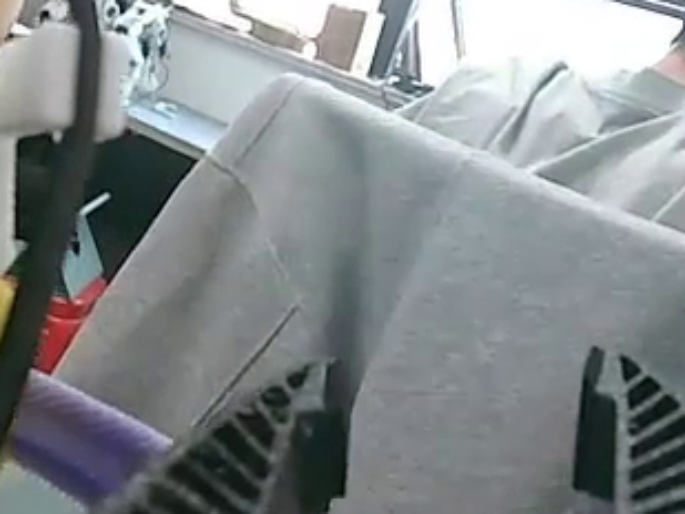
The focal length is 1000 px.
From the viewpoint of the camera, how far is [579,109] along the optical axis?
84.2 centimetres

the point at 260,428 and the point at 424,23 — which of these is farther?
the point at 424,23

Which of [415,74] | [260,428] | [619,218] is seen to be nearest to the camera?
[260,428]

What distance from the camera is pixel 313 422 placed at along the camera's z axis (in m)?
0.124

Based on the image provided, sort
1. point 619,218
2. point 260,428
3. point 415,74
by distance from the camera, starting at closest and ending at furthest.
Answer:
1. point 260,428
2. point 619,218
3. point 415,74

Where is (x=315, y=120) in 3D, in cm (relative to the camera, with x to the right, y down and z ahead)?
(-1.9, -9.5, 69.8)

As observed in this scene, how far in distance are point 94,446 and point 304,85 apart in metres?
0.565

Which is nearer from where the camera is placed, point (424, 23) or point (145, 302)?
point (145, 302)

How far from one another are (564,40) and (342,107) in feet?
5.566

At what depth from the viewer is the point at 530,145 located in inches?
32.93

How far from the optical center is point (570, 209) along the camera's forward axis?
615 mm

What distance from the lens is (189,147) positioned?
6.761 feet

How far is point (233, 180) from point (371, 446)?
0.689ft

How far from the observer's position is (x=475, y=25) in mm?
2407

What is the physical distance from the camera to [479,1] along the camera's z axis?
2.420 meters

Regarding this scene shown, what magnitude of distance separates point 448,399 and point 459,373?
1.8 cm

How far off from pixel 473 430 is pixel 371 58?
199.4 cm

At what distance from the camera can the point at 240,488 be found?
4.29 inches

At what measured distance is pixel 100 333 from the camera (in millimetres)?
710

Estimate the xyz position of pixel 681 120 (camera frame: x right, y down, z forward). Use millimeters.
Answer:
(277, -111, 798)

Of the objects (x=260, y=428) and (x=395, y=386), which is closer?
(x=260, y=428)

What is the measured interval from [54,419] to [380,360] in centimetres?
50.1

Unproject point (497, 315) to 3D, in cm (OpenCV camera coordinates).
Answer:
(9.8, 3.7, 62.8)
